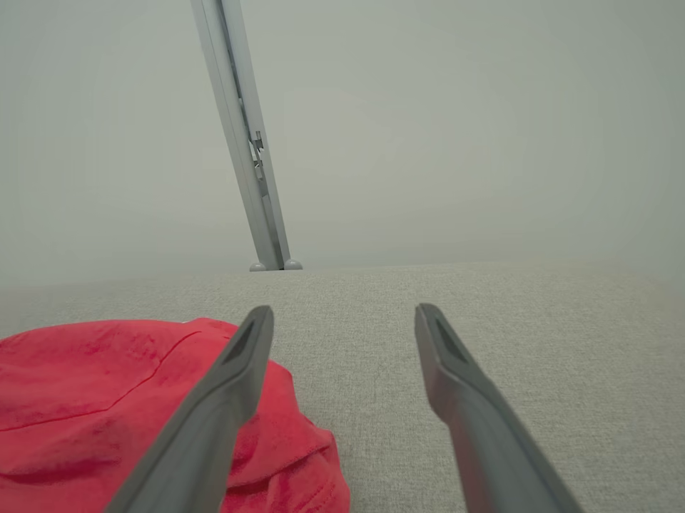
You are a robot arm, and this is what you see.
1. what is distance between point column 421, row 88 and point column 68, row 377
1: 961 millimeters 2: 592 millimeters
2
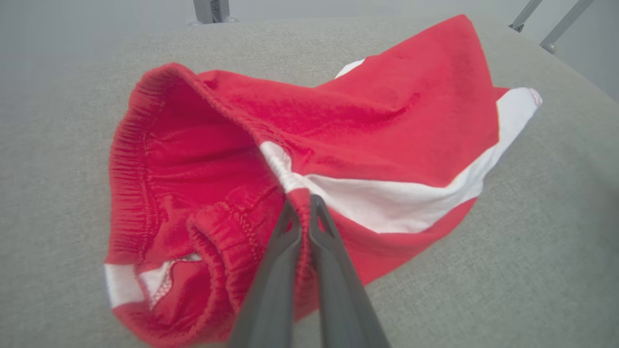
2. what is distance between point column 456, row 268 and the garment located at column 386, row 140
1: 91 millimeters 2: 61 millimeters 3: 41 millimeters 4: 136 millimeters
1
